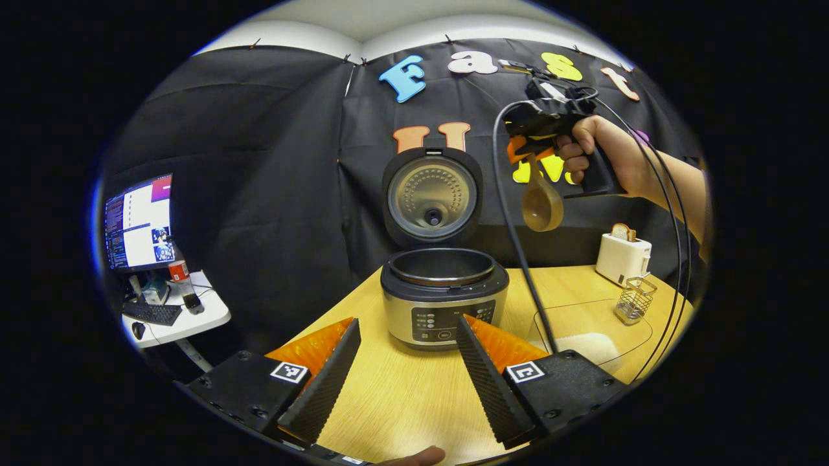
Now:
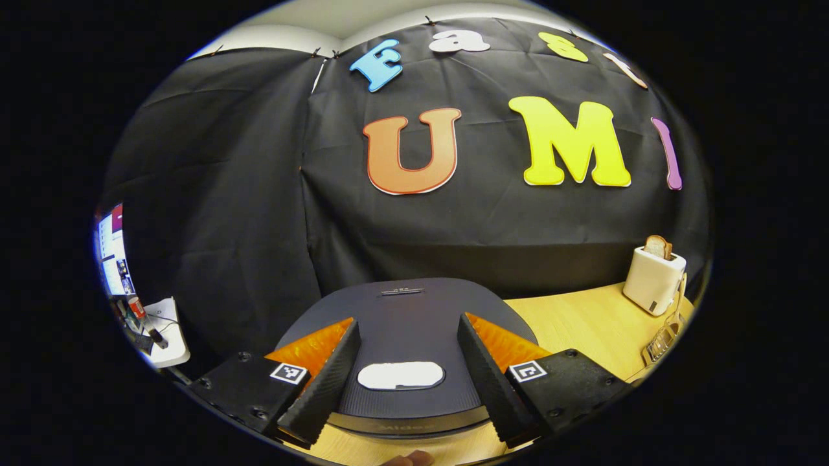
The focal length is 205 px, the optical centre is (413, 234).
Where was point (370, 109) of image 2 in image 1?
[398, 116]
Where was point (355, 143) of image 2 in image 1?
[385, 144]
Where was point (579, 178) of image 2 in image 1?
[554, 178]
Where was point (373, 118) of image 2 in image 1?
[401, 124]
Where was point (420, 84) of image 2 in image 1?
[439, 99]
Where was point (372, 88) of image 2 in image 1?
[399, 99]
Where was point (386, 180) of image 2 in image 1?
hidden
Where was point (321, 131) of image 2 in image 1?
[356, 131]
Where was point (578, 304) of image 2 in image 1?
[556, 275]
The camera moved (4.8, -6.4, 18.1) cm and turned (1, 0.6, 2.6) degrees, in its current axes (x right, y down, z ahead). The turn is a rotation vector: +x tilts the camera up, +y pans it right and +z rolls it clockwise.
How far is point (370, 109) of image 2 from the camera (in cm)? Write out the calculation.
In image 1: (398, 116)
Lens distortion: too large to triangulate
Depth: about 56.5 cm
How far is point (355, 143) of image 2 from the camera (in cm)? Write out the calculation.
In image 1: (385, 144)
Lens distortion: too large to triangulate
Depth: about 58.3 cm
